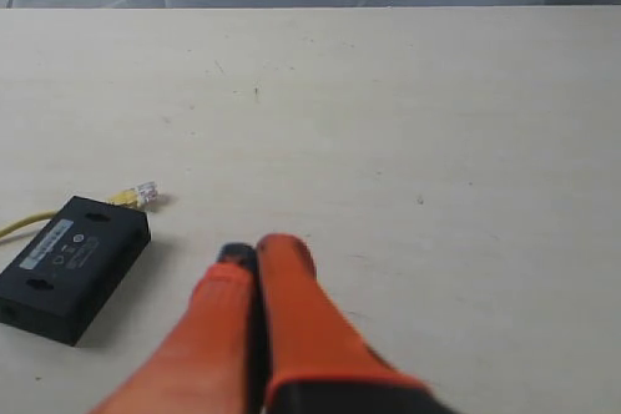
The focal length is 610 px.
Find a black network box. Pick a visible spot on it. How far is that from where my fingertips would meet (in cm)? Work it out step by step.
Where the fingertips would meet: pixel (260, 296), depth ≈ 12.0 cm
Black network box: pixel (72, 266), depth ≈ 34.6 cm
Ahead = object depth − fingertip depth = 34.6 − 12.0 = 22.6 cm
Right of the fingertips ≈ -10.2 cm
Down from the fingertips ≈ 4.6 cm
Distance = √(ahead² + right² + down²) = √(22.6² + (-10.2)² + 4.6²) = 25.2 cm
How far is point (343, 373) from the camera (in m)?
0.073
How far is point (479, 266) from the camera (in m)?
0.358
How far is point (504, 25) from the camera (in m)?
0.612
